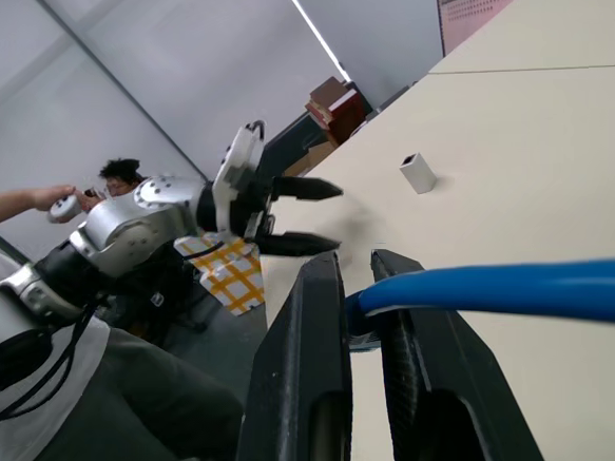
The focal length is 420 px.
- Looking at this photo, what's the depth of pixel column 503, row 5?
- 31.3 in
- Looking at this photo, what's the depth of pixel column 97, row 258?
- 14.1 in
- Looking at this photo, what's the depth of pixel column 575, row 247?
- 9.0 in
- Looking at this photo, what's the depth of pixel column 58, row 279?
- 14.1 in
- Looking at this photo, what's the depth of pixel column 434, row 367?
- 2.4 in
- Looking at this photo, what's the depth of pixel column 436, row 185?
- 15.0 in
